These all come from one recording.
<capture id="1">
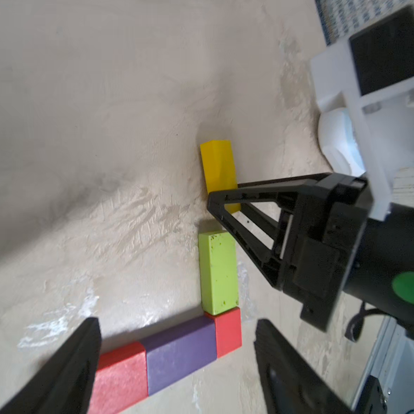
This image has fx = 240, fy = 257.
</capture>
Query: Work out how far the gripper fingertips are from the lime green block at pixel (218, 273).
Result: The fingertips are 103 mm from the lime green block at pixel (218, 273).
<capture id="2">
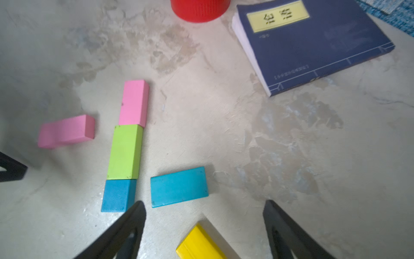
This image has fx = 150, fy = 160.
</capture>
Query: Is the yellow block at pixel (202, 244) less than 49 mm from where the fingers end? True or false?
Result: False
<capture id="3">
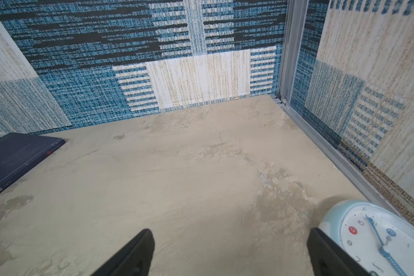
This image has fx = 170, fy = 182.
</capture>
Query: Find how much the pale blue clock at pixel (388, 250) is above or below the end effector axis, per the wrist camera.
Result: Go 69 mm down.
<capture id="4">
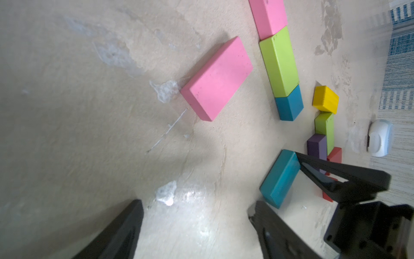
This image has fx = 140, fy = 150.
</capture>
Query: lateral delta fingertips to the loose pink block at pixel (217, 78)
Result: Should be 11 mm to the right.
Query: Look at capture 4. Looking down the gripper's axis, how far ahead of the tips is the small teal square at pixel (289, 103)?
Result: I'd say 85 mm.
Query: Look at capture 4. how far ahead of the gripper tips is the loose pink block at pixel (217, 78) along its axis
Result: 40 mm in the pointing direction.
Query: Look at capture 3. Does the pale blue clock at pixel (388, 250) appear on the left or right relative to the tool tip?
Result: Should be right.
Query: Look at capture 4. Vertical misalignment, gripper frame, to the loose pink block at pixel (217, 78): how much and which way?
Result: The loose pink block at pixel (217, 78) is 71 mm up.
